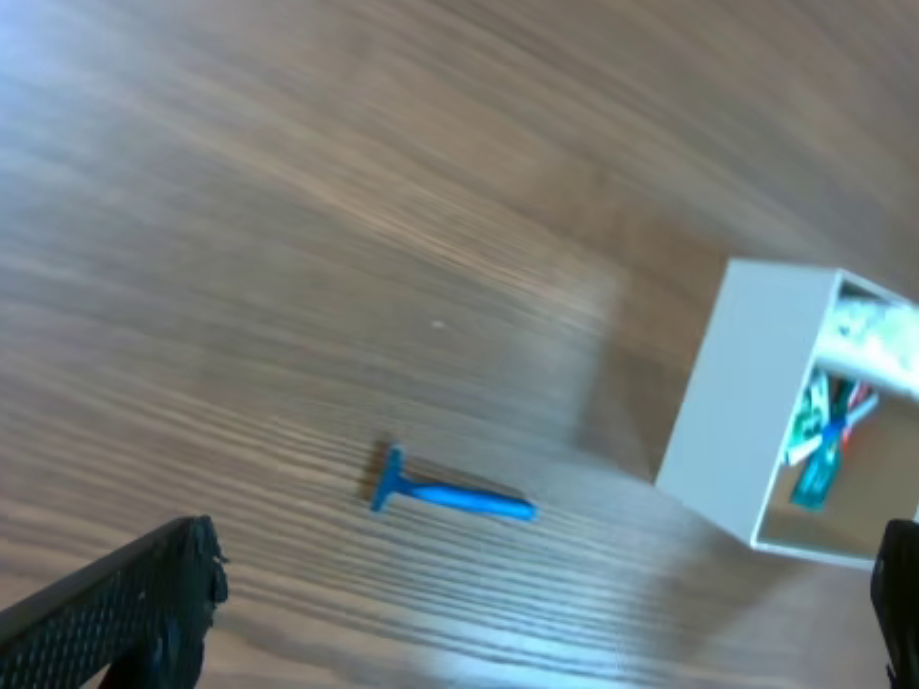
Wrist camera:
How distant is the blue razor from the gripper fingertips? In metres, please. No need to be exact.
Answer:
About 0.35 m.
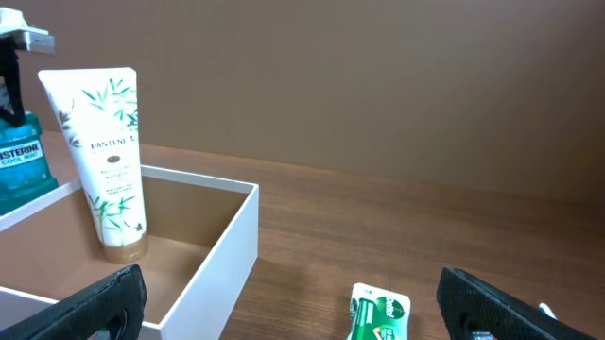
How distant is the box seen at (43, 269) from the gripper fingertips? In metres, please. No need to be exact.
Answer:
About 0.32 m.
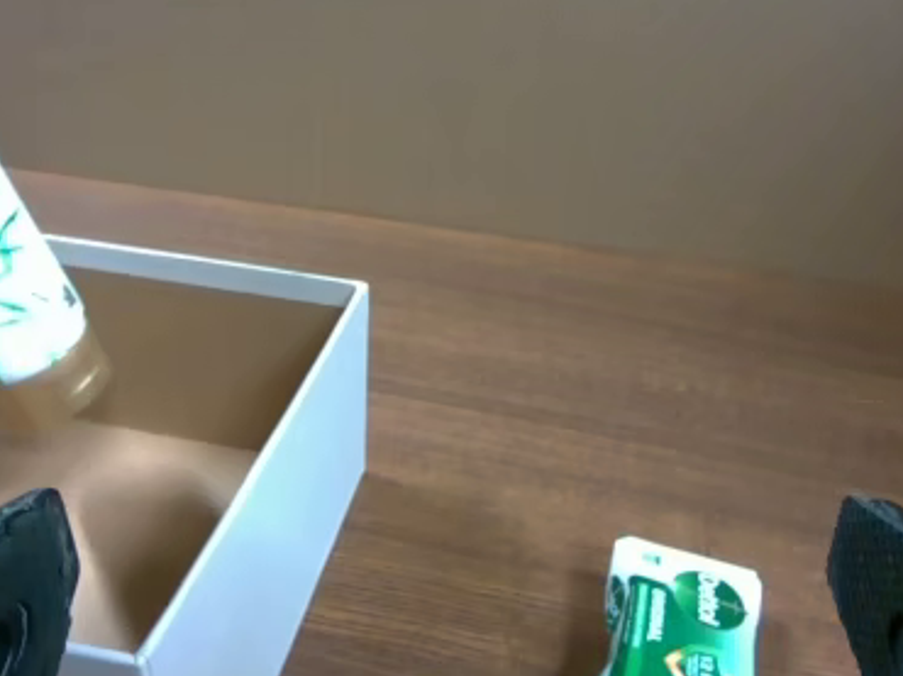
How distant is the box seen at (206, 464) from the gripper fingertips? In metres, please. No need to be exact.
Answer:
About 0.31 m.
